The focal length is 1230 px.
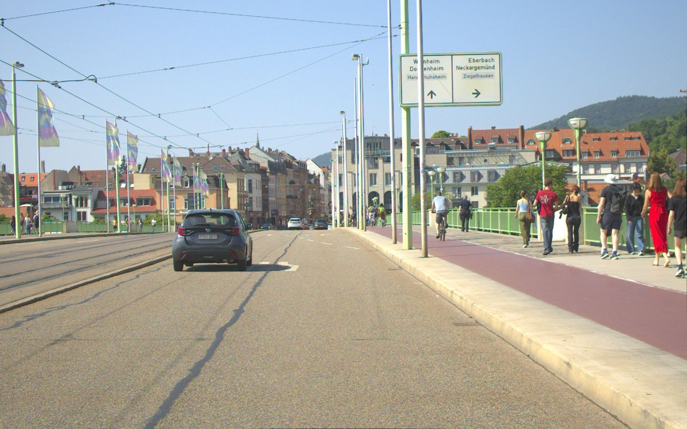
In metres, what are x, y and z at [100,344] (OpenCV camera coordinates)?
(-2.54, 1.41, 12.94)

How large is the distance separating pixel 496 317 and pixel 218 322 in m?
3.44

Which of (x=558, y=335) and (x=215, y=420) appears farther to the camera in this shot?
(x=558, y=335)

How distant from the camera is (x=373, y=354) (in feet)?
39.7

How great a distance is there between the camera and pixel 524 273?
2118cm

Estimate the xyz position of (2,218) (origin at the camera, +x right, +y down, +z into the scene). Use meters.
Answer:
(-21.88, 0.51, 79.15)

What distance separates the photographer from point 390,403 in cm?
911

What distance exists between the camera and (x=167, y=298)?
18863 millimetres

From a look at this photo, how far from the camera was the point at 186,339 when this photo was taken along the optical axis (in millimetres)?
13274

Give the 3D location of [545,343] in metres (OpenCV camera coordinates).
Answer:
(1.97, 1.27, 11.80)

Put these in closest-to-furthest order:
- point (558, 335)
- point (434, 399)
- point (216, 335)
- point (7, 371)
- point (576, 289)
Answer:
1. point (434, 399)
2. point (7, 371)
3. point (558, 335)
4. point (216, 335)
5. point (576, 289)

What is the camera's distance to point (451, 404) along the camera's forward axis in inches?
356

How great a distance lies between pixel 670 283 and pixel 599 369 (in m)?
8.70

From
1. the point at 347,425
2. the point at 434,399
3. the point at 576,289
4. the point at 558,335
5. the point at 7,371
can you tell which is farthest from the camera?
the point at 576,289

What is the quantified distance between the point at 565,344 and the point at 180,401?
3.81 meters

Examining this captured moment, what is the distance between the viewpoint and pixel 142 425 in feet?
27.3

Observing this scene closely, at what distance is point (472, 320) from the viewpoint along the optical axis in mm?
15593

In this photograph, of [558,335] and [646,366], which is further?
[558,335]

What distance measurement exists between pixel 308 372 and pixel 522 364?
2011 mm

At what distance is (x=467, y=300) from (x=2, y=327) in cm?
690

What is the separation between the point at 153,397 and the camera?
9453mm

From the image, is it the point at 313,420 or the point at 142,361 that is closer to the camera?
the point at 313,420

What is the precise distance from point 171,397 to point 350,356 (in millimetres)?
2807
